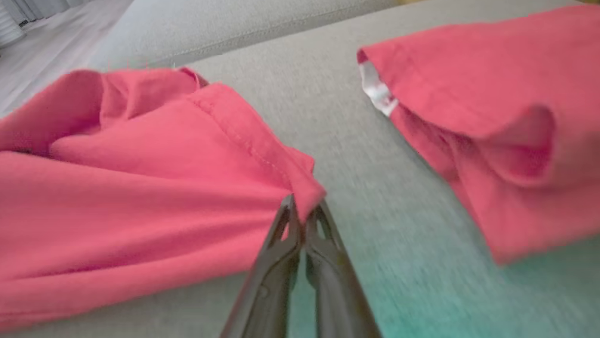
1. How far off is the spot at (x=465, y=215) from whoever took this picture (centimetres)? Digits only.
12.7
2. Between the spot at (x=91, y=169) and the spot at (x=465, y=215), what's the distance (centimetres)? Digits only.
17.7
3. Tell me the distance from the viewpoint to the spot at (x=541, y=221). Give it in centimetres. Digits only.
9.6
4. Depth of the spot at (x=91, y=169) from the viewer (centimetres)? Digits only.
14.3
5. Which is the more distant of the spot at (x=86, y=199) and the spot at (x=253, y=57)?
spot at (x=253, y=57)
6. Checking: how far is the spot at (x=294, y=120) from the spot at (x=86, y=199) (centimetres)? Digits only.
12.1
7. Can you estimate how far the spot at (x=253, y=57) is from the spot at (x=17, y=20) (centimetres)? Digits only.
388.9
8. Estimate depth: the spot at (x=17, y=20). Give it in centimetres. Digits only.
275.5
